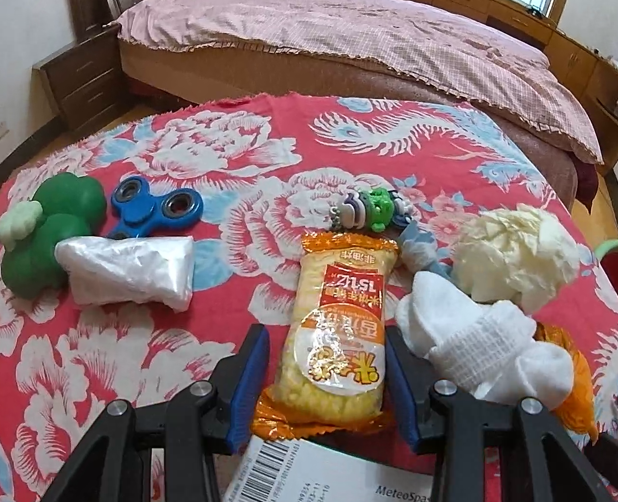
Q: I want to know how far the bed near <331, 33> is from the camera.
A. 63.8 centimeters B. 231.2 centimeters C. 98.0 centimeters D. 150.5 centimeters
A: A
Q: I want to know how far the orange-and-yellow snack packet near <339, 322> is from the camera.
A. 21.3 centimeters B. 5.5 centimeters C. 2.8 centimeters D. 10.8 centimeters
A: D
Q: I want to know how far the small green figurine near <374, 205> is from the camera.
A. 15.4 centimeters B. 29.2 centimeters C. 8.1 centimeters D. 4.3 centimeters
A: A
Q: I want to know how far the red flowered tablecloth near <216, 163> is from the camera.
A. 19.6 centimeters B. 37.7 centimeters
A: A
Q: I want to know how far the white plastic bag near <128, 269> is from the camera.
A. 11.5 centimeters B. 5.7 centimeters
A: A
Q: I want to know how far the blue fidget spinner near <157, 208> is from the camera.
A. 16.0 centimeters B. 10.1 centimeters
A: A
